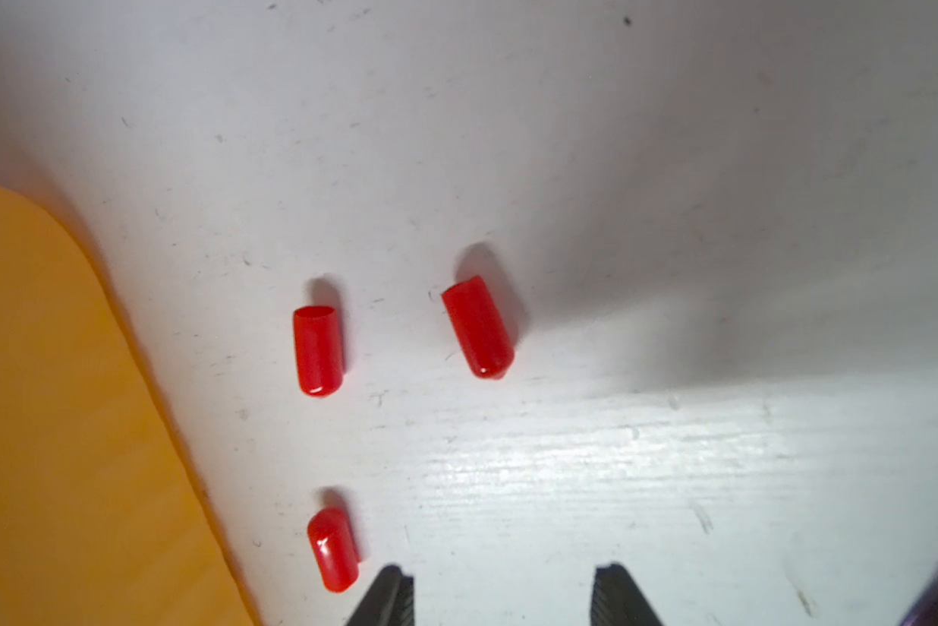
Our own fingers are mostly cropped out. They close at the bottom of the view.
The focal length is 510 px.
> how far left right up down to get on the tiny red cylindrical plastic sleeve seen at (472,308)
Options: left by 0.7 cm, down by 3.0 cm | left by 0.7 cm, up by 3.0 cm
left by 0.7 cm, up by 3.0 cm
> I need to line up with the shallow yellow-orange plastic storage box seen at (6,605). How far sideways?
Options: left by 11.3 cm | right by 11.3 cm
left by 11.3 cm
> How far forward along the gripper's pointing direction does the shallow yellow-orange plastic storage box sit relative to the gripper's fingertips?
1.2 cm
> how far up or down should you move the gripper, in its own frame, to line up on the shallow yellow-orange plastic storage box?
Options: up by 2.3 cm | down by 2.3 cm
down by 2.3 cm
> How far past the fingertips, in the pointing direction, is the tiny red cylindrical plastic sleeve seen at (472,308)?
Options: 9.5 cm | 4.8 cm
4.8 cm
